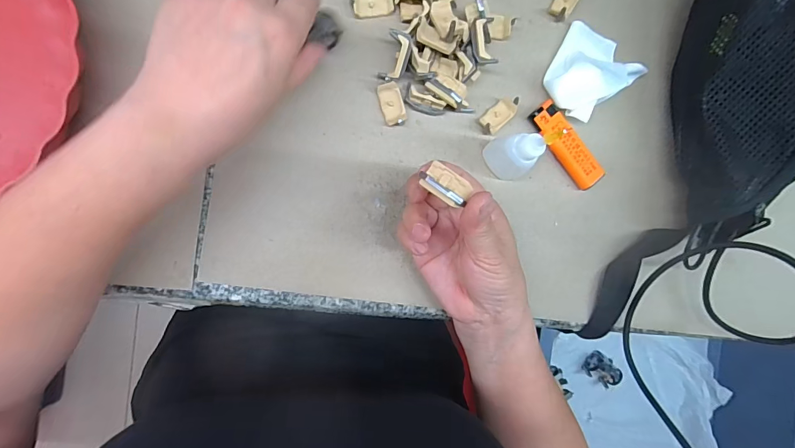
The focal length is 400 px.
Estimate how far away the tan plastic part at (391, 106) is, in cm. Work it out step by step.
Opposite edges: (386, 83), (397, 125)
Physical span ≈ 3.5 cm
Span in the image = √((397 − 386)² + (125 − 83)²) = 43 px
Depth = focal length × physical span ÷ span in the image = 400 × 3.5 ÷ 43 = 32.6 cm
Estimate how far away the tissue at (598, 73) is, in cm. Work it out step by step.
Opposite edges: (573, 21), (642, 76)
Physical span ≈ 7.4 cm
Span in the image = √((642 − 573)² + (76 − 21)²) = 88 px
Depth = focal length × physical span ÷ span in the image = 400 × 7.4 ÷ 88 = 33.6 cm
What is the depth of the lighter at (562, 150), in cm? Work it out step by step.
Opposite edges: (539, 106), (594, 184)
Physical span ≈ 8.1 cm
Span in the image = √((594 − 539)² + (184 − 106)²) = 95 px
Depth = focal length × physical span ÷ span in the image = 400 × 8.1 ÷ 95 = 34.1 cm
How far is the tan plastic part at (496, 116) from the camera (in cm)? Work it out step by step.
Opposite edges: (482, 131), (518, 97)
Physical span ≈ 4.1 cm
Span in the image = √((518 − 482)² + (131 − 97)²) = 50 px
Depth = focal length × physical span ÷ span in the image = 400 × 4.1 ÷ 50 = 32.8 cm
